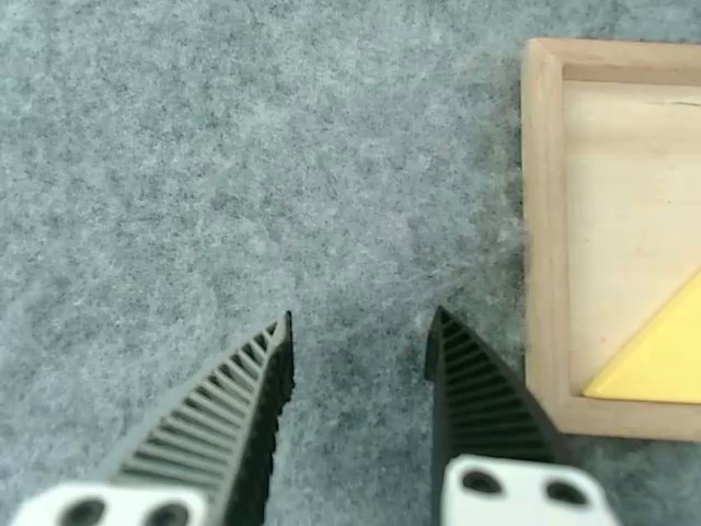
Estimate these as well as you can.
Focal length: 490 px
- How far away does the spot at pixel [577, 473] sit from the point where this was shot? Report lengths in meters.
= 0.076
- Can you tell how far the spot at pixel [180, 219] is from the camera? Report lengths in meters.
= 0.157
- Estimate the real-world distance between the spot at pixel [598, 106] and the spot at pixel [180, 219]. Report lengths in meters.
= 0.139
